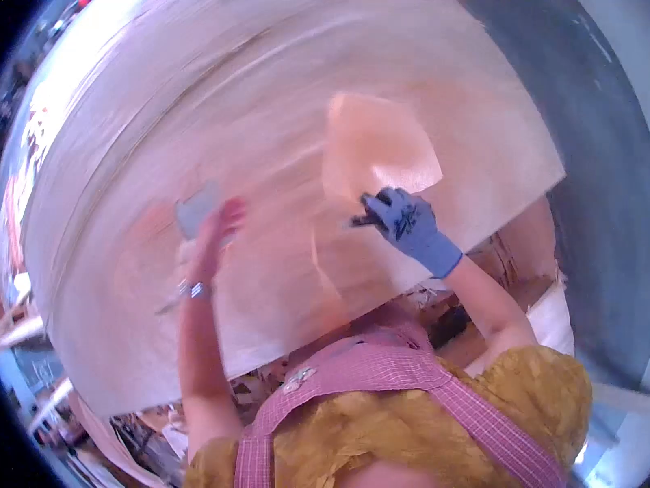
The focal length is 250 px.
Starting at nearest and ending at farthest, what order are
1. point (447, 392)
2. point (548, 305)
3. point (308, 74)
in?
point (447, 392) < point (308, 74) < point (548, 305)

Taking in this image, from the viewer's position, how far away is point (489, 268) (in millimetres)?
1328

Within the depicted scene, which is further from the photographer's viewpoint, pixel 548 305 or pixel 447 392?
pixel 548 305

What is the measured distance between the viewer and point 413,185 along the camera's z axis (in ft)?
1.550

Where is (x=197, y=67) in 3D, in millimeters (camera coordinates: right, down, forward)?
(-343, -435, 454)

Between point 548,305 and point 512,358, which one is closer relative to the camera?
point 512,358

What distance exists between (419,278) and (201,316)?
470 mm

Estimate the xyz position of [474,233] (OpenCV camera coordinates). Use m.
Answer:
(0.378, -0.025, 0.553)

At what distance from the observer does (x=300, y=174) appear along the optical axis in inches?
20.39

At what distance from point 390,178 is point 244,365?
1.933ft

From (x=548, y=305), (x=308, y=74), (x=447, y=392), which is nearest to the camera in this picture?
(x=447, y=392)

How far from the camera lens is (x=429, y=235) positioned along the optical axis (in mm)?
372

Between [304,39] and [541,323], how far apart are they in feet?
4.739

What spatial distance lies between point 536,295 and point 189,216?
5.450 ft

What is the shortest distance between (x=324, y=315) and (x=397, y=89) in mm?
552

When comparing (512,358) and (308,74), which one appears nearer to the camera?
(512,358)

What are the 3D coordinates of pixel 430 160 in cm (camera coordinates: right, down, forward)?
(21.4, -17.2, 46.0)

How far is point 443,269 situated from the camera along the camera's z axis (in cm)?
36.2

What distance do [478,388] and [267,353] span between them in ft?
1.698

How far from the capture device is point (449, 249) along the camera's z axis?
0.362m

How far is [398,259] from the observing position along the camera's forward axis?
0.549 metres

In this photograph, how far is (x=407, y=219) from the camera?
36.0 centimetres

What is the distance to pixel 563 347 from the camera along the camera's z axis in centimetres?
78.3
